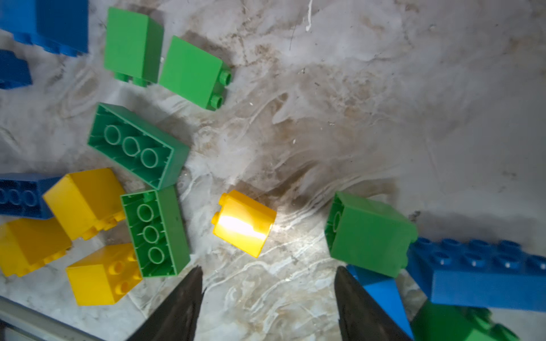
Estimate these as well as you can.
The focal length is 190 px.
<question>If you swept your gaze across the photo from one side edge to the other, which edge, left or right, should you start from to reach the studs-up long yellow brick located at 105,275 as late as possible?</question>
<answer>right</answer>
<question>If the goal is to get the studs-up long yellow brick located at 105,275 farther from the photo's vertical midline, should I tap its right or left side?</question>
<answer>right</answer>
